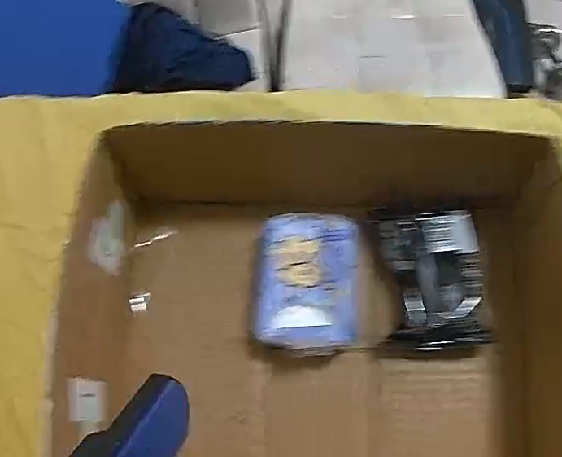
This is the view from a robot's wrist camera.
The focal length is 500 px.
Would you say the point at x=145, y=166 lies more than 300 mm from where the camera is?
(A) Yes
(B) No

A

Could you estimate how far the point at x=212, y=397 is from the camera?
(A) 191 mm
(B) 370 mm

B

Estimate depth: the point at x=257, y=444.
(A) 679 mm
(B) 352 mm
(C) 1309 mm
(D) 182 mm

B

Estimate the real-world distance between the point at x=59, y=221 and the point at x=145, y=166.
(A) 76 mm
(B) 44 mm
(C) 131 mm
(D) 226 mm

C

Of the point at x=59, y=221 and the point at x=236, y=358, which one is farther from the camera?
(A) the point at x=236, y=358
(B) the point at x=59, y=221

B

